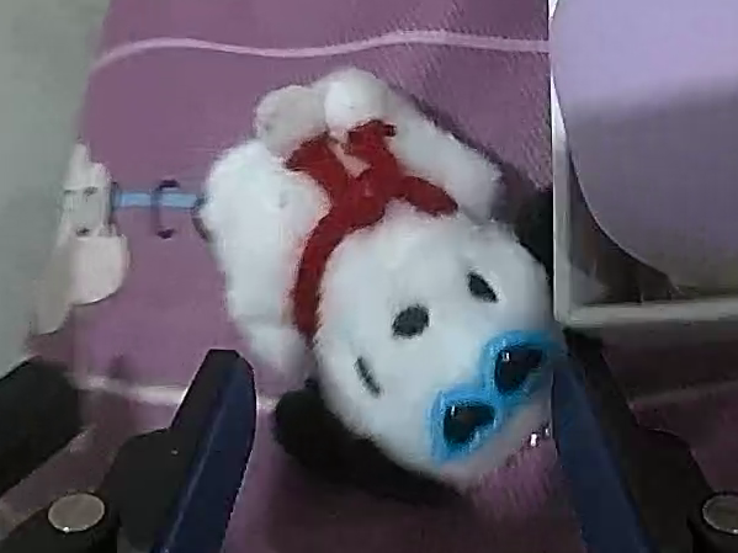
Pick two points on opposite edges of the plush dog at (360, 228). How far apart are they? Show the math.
True span ~ 7.7 cm
Opposite edges: (302, 83), (465, 489)
Apparent span = sqrt((465 - 302)**2 + (489 - 83)**2) = 437 px
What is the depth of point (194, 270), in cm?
16.4
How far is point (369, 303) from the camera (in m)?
0.120
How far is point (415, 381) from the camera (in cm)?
11.7
